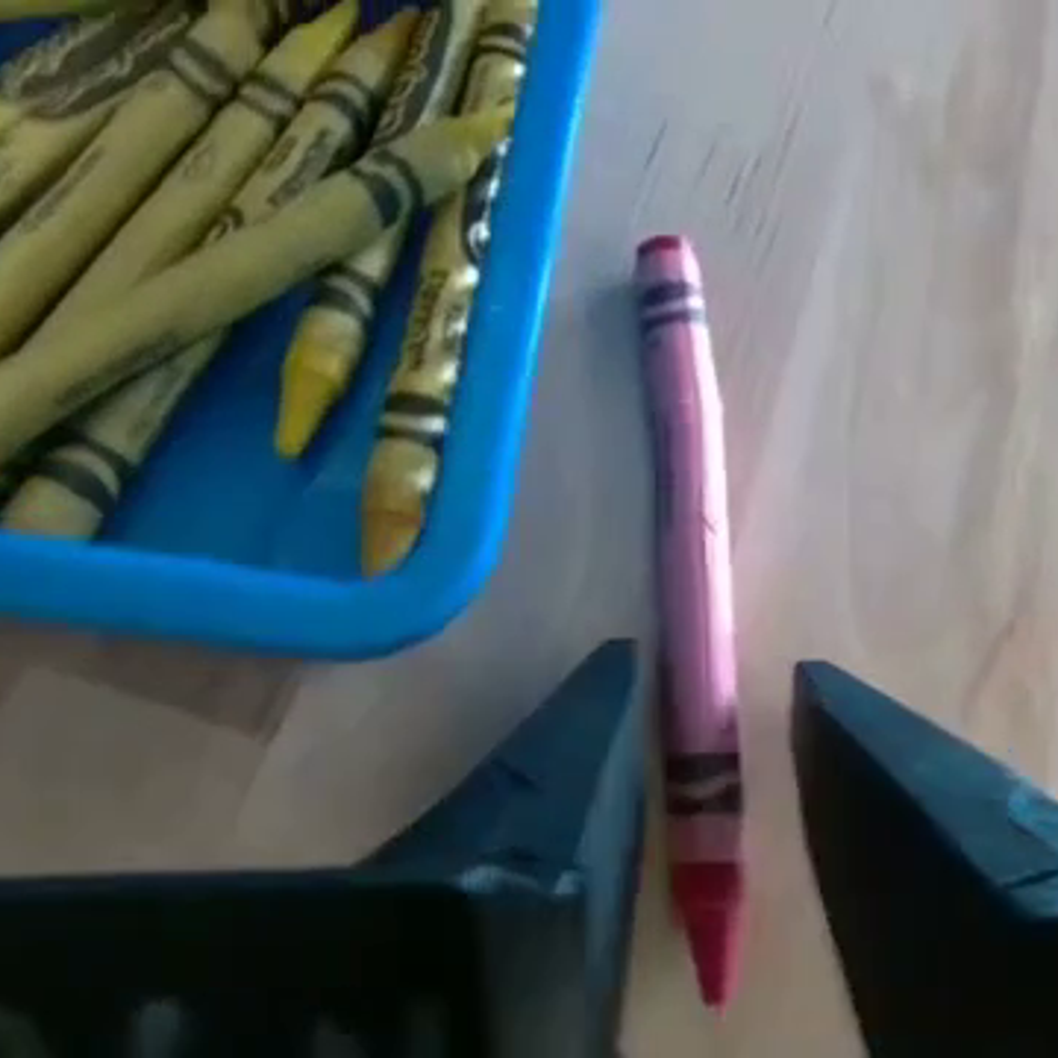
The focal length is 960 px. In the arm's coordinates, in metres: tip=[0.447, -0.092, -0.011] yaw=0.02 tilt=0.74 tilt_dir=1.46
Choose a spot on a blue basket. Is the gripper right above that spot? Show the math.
Blue basket: at (230, 509)
Spot straight below the gripper: (737, 696)
Gap right in the picture ≈ -0.059 m
Gap up in the picture ≈ 0.019 m
Picture right, in the arm's axes = (cos(yaw), sin(yaw)) = (cos(0.02), sin(0.02)) = (1.000, 0.020)
Picture up, in the arm's axes = (-sin(yaw), cos(yaw)) = (-0.020, 1.000)
Move = gap right * picture right + gap up * picture up = -0.059 * (1.000, 0.020) + 0.019 * (-0.020, 1.000) = (-0.059, 0.018) m
New position = tip + move = (0.447, -0.092) + (-0.059, 0.018) = (0.388, -0.074) m
Length of the move = sqrt((-0.059)^2 + 0.018^2) = 0.062 m
Lined up (within 0.02 m)? 0.062 >= 0.02, so no
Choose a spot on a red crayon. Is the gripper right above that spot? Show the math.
Red crayon: at (674, 321)
Spot straight below the gripper: (737, 696)
Gap right in the picture ≈ -0.007 m
Gap up in the picture ≈ 0.049 m
Picture right, in the arm's axes = (cos(yaw), sin(yaw)) = (cos(0.02), sin(0.02)) = (1.000, 0.020)
Picture up, in the arm's axes = (-sin(yaw), cos(yaw)) = (-0.020, 1.000)
Move = gap right * picture right + gap up * picture up = -0.007 * (1.000, 0.020) + 0.049 * (-0.020, 1.000) = (-0.008, 0.049) m
New position = tip + move = (0.447, -0.092) + (-0.008, 0.049) = (0.439, -0.043) m
Length of the move = sqrt((-0.008)^2 + 0.049^2) = 0.050 m
Lined up (within 0.02 m)? 0.050 >= 0.02, so no
